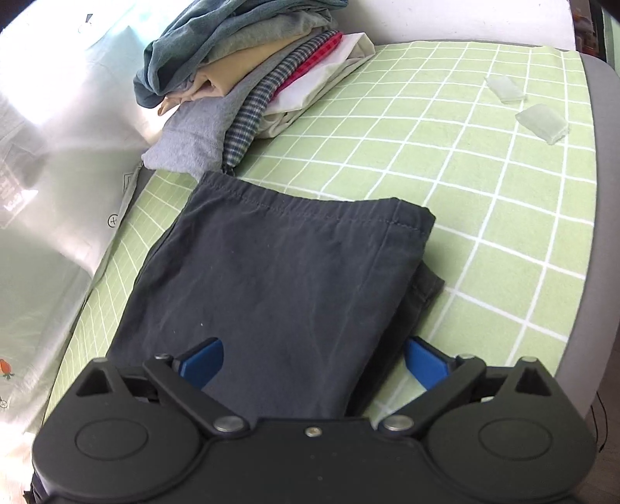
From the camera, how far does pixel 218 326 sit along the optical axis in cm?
21.7

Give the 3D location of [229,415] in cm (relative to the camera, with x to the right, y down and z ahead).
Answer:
(-2.1, 3.5, 6.0)

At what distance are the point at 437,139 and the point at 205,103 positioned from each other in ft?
0.986

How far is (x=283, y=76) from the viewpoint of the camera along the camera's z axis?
1.086ft

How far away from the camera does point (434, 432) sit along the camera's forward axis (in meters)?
0.052

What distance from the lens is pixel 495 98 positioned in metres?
0.211

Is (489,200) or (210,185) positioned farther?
(210,185)

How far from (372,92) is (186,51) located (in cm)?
23.5

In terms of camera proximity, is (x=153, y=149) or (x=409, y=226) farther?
(x=153, y=149)

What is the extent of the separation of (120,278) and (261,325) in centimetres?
39.4

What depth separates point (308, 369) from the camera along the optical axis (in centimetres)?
16.9

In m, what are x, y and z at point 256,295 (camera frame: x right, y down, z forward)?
(-0.046, 0.020, 0.219)

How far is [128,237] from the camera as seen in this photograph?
513 millimetres

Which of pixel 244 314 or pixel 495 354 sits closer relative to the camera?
pixel 495 354

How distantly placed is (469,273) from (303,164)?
214mm

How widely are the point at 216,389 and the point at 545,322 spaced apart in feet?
0.728

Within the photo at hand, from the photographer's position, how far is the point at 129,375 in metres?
0.077

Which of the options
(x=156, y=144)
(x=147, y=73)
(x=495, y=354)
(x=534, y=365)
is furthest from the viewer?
(x=156, y=144)

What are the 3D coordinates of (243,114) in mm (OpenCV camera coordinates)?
(-94, -201, 328)

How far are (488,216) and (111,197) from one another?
674mm

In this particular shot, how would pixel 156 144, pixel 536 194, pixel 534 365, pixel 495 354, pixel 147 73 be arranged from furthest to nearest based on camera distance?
pixel 156 144
pixel 147 73
pixel 536 194
pixel 495 354
pixel 534 365

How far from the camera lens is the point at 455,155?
205 millimetres

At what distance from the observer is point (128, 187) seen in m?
0.525
